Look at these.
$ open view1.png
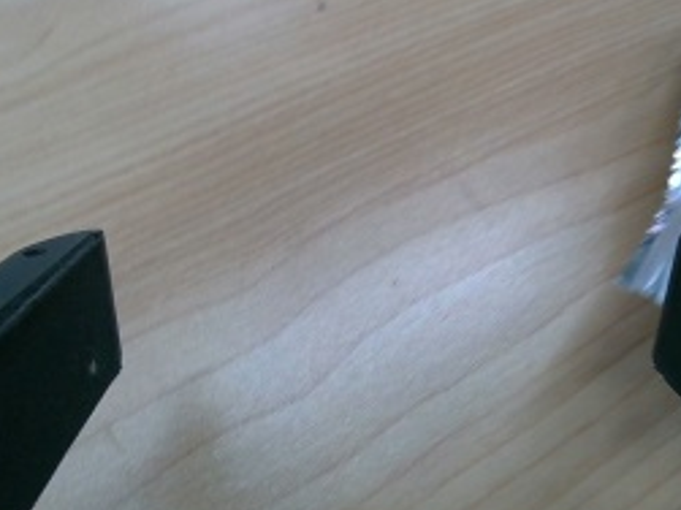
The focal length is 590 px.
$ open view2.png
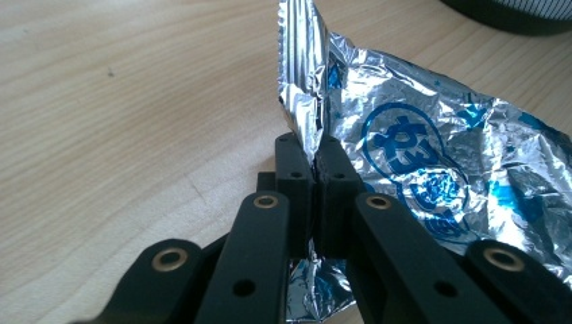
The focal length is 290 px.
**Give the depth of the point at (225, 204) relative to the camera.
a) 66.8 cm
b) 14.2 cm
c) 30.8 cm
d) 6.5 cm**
b

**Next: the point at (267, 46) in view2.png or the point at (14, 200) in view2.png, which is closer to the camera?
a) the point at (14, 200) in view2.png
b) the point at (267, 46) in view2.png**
a

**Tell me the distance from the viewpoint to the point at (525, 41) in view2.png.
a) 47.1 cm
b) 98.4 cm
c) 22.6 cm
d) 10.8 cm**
c

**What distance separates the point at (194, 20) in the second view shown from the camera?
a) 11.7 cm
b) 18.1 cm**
b

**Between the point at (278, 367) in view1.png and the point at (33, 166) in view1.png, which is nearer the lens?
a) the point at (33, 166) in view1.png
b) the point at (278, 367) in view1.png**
b

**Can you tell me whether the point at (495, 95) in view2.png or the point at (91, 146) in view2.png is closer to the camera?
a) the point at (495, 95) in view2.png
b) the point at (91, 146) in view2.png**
b

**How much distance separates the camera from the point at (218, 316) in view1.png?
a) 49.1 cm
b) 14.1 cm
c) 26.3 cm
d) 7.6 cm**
b

